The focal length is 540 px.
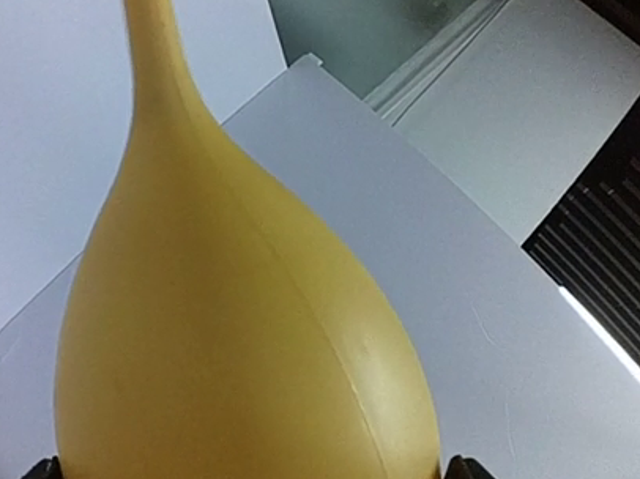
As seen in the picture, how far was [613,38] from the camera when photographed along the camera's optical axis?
1.545 m

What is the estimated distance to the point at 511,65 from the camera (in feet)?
5.027

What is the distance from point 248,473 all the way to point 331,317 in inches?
1.04

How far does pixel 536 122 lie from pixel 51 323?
4.527 feet

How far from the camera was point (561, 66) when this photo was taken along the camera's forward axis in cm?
152.8

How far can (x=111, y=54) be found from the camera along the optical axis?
614 millimetres

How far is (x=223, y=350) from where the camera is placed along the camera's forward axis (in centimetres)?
7.5

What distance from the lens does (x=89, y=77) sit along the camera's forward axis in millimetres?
615

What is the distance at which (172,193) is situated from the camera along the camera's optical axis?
8.1 centimetres

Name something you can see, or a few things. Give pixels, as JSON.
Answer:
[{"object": "yellow wine glass", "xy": [245, 401]}]

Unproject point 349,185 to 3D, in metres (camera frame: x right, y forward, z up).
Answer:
(0.049, 0.893, 0.090)

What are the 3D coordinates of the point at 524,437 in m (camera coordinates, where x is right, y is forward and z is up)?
(0.329, 0.779, -0.313)

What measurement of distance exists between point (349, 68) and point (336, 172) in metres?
0.494

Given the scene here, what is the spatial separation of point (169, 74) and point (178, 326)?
0.042 metres

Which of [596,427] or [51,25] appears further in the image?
[596,427]

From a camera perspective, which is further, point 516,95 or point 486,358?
point 516,95

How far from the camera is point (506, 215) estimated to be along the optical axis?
1442mm

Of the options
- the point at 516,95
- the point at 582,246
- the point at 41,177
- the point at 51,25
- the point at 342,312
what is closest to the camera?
the point at 342,312
